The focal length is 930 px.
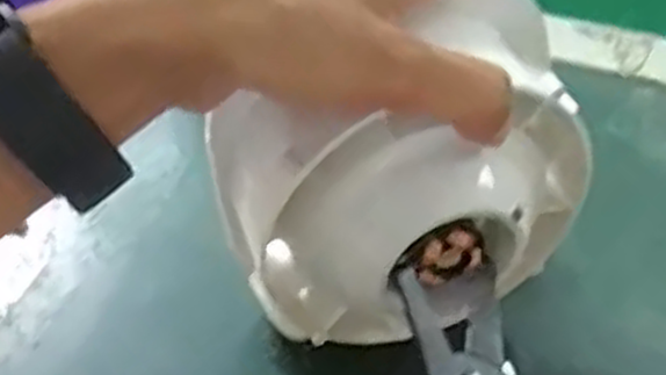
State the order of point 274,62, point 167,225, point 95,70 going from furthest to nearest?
point 167,225 > point 274,62 > point 95,70

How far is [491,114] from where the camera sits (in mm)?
294

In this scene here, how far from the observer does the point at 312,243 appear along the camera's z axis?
0.32m

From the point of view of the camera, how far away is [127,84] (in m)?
0.25

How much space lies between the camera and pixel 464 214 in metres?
0.32

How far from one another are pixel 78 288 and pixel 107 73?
190mm

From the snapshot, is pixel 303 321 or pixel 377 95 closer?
pixel 377 95

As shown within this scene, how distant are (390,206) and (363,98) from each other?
0.151 feet

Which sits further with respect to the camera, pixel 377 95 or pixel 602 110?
pixel 602 110

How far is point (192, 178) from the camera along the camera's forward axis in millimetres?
460

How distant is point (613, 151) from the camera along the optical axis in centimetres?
46.5

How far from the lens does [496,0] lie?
0.34 meters

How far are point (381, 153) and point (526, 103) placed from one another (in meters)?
0.05

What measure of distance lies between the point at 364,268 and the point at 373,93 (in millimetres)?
69

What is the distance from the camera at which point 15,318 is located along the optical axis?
0.40 m

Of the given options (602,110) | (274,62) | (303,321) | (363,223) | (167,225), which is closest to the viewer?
(274,62)

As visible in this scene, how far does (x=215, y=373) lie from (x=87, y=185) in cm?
15.1

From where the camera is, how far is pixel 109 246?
427mm

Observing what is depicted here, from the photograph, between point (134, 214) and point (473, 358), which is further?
point (134, 214)

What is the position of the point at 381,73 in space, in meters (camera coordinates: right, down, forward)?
(0.014, -0.034, 0.278)

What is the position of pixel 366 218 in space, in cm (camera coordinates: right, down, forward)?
(1.1, 1.1, 31.7)

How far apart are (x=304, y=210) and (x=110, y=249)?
0.14 meters

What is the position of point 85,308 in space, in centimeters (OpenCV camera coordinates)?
(-11.0, 5.4, 40.8)
